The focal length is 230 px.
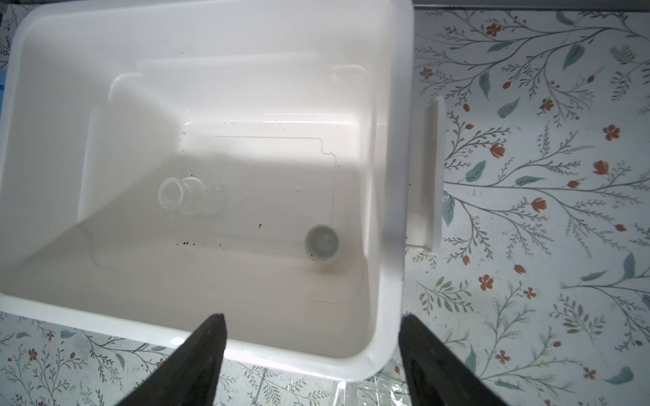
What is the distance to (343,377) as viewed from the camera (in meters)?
0.127

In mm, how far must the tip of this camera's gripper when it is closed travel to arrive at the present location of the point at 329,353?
57

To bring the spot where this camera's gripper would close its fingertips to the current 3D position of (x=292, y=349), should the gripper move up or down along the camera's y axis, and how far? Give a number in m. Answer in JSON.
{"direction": "down", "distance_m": 0.036}

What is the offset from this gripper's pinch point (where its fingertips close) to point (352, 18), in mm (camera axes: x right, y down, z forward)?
(30, -172, 69)

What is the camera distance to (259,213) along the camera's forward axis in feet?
1.069

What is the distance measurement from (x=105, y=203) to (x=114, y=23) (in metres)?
0.184

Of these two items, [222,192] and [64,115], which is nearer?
[64,115]

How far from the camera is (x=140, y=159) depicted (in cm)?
31.2

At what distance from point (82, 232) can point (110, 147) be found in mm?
96

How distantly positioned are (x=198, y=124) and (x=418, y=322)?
1.219 feet

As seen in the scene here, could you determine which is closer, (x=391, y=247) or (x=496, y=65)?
(x=391, y=247)

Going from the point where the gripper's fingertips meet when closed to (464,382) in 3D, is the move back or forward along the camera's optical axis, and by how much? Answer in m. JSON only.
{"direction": "back", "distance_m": 0.033}

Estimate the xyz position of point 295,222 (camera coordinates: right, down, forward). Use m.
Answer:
(-0.025, 0.032, 0.316)

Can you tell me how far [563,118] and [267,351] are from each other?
389 millimetres

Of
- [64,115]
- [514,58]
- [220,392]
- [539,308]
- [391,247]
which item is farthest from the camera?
[220,392]

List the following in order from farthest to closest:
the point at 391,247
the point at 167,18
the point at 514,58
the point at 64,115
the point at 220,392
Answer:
the point at 220,392 > the point at 514,58 > the point at 64,115 > the point at 167,18 > the point at 391,247

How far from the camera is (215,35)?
0.194 meters

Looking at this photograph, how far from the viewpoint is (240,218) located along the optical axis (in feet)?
1.084

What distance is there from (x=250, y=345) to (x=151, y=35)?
24.9 centimetres

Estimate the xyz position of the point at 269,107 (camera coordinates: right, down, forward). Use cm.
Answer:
(-5.7, -11.2, 30.2)

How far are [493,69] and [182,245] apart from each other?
48.1 centimetres

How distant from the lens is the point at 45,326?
381 mm

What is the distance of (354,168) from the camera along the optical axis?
305 millimetres

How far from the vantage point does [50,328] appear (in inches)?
14.91

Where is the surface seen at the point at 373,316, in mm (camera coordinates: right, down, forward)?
(35, 64, 132)

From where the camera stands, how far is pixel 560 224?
261mm
